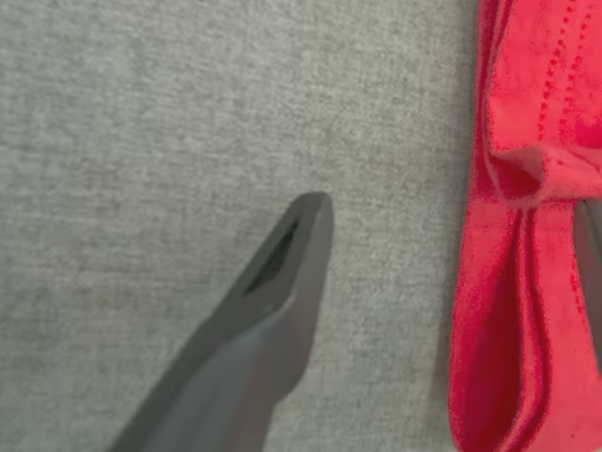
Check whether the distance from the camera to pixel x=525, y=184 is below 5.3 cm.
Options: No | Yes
No
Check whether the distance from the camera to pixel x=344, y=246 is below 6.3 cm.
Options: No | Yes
No
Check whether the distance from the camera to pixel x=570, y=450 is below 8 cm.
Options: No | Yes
No
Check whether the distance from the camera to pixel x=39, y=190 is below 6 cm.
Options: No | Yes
No
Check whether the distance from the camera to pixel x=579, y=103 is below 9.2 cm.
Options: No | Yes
No
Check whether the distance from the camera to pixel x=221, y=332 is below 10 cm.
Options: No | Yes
Yes
